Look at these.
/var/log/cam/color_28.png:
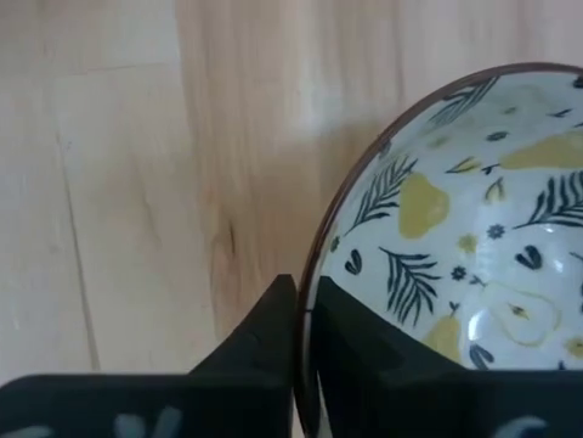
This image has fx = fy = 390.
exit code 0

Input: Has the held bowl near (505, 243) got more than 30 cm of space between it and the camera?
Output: No.
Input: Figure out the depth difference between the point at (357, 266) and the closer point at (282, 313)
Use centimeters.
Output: Approx. 4.6 cm.
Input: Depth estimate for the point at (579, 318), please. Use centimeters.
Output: Approx. 14.2 cm.
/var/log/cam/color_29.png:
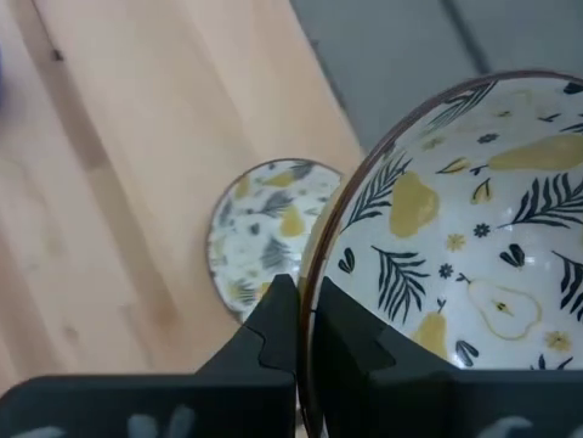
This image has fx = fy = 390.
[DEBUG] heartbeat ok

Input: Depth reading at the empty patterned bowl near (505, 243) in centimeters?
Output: Approx. 15.0 cm.
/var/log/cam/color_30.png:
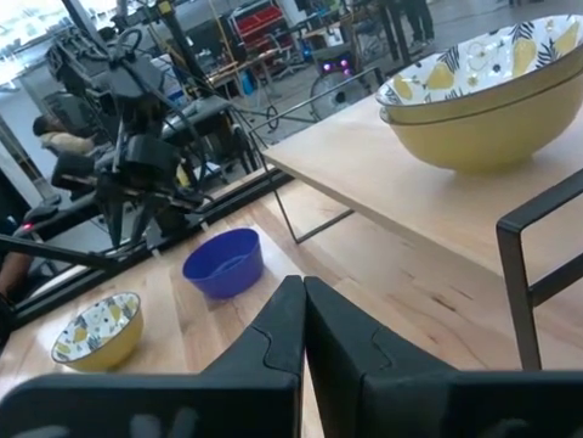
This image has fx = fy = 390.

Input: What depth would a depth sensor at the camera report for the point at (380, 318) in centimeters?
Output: Approx. 40.2 cm.
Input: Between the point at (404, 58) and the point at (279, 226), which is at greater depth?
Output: The point at (404, 58).
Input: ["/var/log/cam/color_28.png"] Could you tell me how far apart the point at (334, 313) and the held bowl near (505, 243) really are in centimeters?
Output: Approx. 9.1 cm.
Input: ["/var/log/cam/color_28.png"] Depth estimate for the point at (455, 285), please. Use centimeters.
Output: Approx. 14.3 cm.
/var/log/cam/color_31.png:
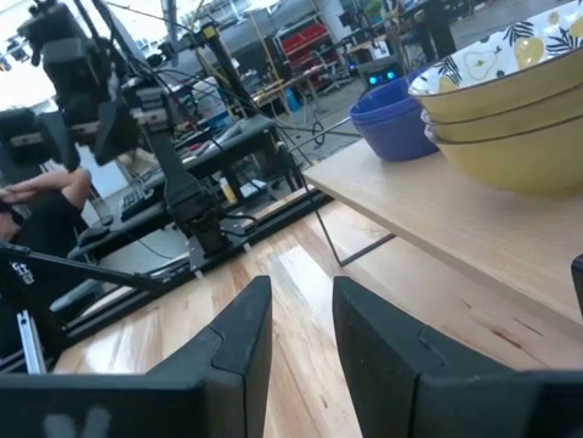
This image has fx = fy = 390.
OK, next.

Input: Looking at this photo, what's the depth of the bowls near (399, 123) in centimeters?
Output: Approx. 35.5 cm.
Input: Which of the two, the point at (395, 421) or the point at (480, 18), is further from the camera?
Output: The point at (480, 18).
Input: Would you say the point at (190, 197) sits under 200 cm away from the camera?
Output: Yes.
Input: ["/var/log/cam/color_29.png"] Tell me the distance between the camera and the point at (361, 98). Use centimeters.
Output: Approx. 142.5 cm.
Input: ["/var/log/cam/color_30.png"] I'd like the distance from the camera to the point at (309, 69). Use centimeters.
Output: Approx. 404.8 cm.
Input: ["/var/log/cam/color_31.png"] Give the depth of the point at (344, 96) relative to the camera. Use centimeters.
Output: Approx. 423.0 cm.
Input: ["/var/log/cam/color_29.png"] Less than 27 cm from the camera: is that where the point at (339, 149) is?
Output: No.
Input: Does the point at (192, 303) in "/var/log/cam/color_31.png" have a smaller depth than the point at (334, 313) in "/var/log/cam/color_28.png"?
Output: No.
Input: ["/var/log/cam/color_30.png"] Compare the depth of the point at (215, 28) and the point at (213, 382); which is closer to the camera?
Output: The point at (213, 382).
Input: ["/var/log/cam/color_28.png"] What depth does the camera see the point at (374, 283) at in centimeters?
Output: Approx. 13.0 cm.
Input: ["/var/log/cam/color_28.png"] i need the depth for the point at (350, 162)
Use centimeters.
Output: Approx. 14.1 cm.
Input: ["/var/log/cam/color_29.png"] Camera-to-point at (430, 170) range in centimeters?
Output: Approx. 13.7 cm.
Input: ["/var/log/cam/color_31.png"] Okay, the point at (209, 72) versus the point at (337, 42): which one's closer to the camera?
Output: The point at (209, 72).
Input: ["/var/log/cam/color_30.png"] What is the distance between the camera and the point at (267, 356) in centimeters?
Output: Approx. 6.3 cm.
